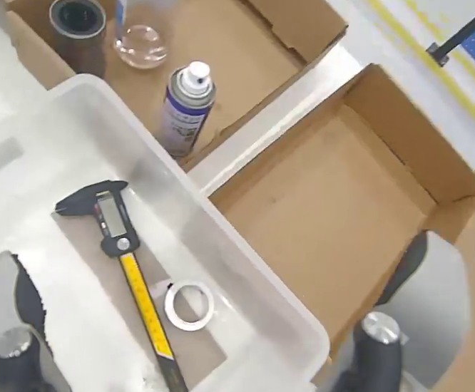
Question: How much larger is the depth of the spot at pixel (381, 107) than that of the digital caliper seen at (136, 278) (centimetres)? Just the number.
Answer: 17.2

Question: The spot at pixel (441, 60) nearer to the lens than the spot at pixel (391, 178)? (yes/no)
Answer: no

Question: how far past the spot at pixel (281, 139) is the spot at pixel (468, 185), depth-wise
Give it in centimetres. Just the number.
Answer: 7.6

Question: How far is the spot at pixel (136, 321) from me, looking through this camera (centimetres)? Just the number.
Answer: 30.3

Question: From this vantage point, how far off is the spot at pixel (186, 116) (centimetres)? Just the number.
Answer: 30.7

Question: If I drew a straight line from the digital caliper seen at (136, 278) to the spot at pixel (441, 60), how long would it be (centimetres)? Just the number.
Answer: 238.1

